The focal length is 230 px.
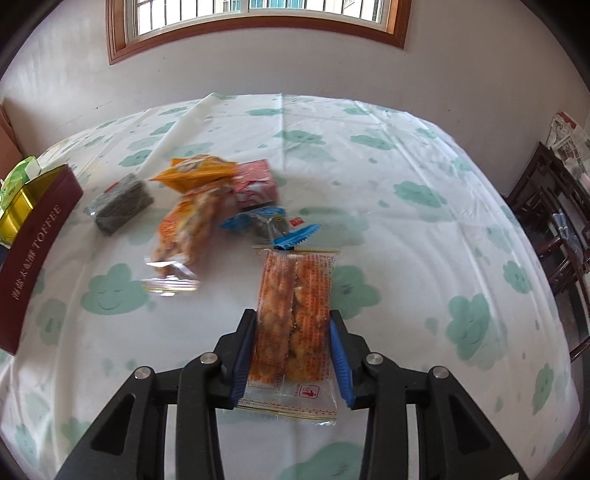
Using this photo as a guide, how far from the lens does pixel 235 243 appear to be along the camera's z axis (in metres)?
0.162

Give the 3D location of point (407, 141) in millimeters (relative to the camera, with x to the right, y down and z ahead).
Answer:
(194, -190, 308)

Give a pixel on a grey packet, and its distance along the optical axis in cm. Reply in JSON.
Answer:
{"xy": [122, 203], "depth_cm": 15.7}

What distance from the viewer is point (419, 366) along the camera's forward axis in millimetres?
114

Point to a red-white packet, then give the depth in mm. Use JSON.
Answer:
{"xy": [256, 185], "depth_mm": 164}

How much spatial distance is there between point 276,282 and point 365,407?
0.256 feet

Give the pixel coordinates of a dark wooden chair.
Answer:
[553, 199]

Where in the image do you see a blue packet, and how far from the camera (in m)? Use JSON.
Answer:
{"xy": [266, 222], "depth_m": 0.157}

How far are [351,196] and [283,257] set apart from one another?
0.357 feet

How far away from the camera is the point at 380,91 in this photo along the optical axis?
2.819 ft

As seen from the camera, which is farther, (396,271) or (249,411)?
(396,271)

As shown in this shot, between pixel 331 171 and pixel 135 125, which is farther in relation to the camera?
pixel 135 125

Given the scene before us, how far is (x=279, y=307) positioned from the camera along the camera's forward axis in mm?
112

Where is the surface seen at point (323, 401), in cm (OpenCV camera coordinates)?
(1.7, 7.4, 9.7)

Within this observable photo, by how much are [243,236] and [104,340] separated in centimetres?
13.1

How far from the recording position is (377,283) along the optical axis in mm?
149

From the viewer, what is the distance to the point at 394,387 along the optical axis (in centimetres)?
5.9

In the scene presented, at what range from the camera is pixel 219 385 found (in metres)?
0.066

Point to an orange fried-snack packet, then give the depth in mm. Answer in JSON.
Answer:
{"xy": [295, 314], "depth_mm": 111}

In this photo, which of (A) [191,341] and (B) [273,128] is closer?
(A) [191,341]

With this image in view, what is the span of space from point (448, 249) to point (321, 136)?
0.217m

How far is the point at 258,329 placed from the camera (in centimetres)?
10.8
